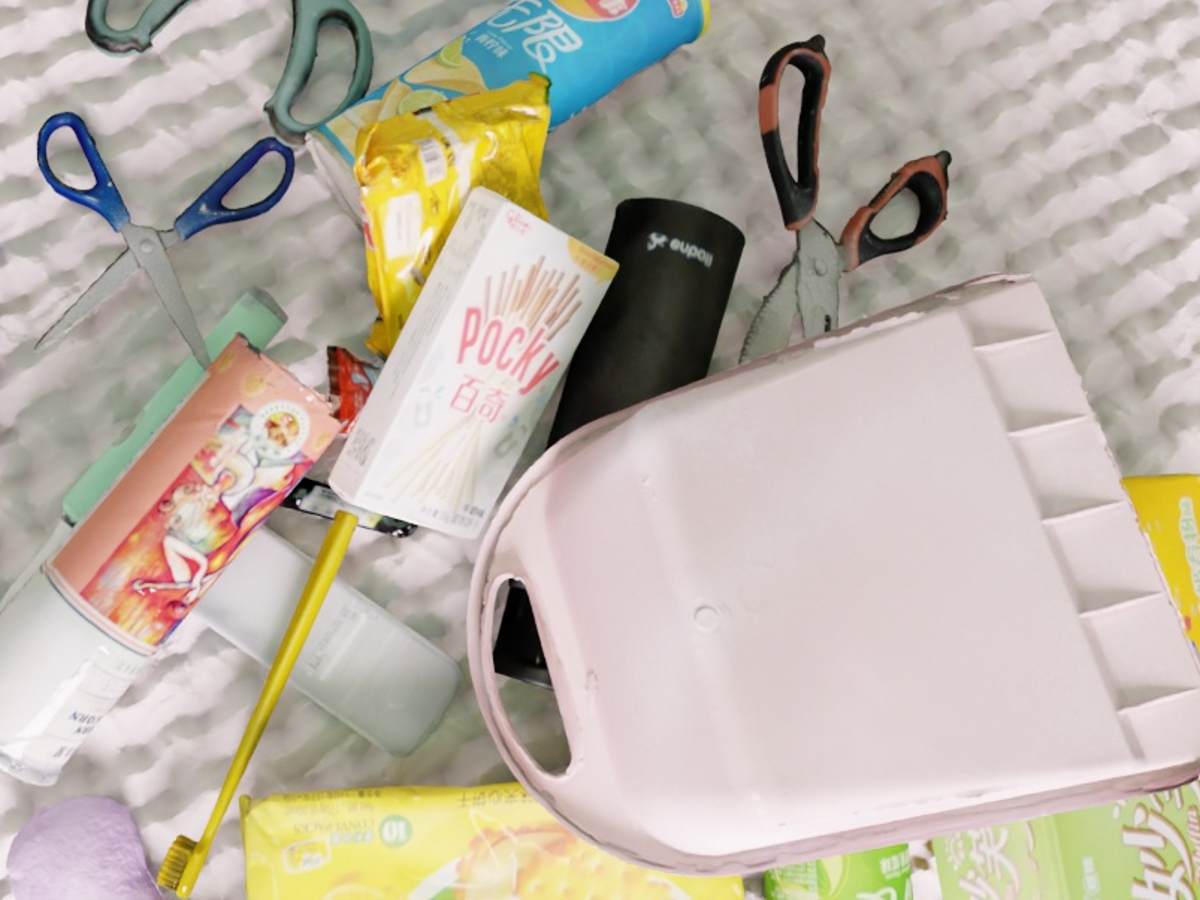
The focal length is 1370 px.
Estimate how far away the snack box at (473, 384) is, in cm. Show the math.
Edges: (548, 222), (397, 519)
True size across the view ~ 15.9 cm
Size in the image = sqrt((548 - 397)**2 + (519 - 222)**2) = 333 px
Distance from the camera = focal length * true size / size in the image = 1370 * 15.9 / 333 = 65.4 cm
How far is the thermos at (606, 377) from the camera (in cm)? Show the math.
Edges: (690, 203), (541, 686)
True size across the view ~ 25.0 cm
Size in the image = sqrt((690 - 541)**2 + (686 - 203)**2) = 505 px
Distance from the camera = focal length * true size / size in the image = 1370 * 25.0 / 505 = 67.8 cm
